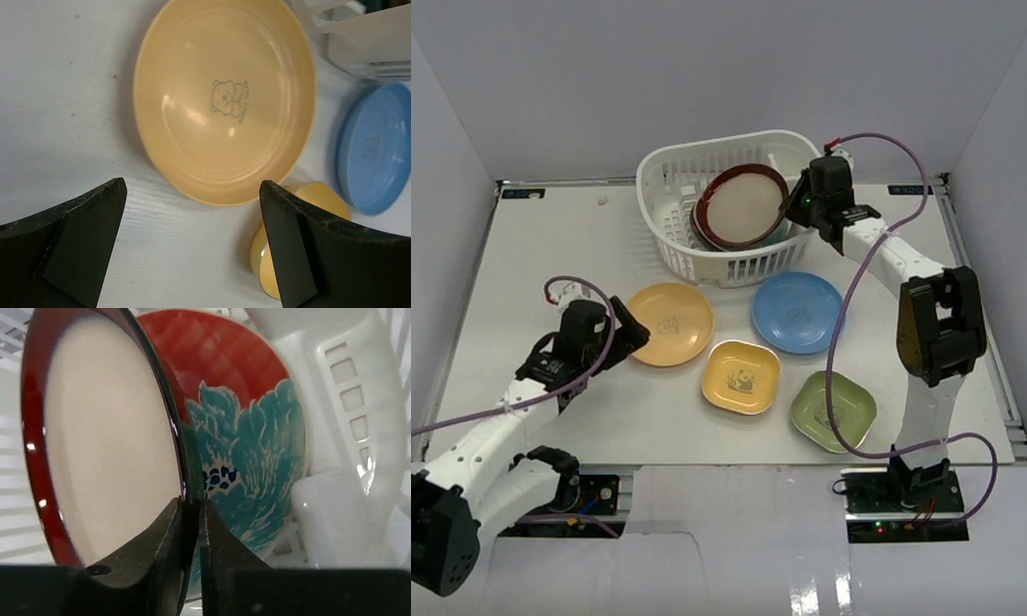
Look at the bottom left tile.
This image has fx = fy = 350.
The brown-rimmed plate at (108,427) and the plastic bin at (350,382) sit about 16.3 cm from each other.
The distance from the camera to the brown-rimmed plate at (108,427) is 21.4 cm.
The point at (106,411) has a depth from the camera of 21.1 cm.
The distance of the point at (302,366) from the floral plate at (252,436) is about 5.9 cm.
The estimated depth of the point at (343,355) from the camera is 24.3 cm.
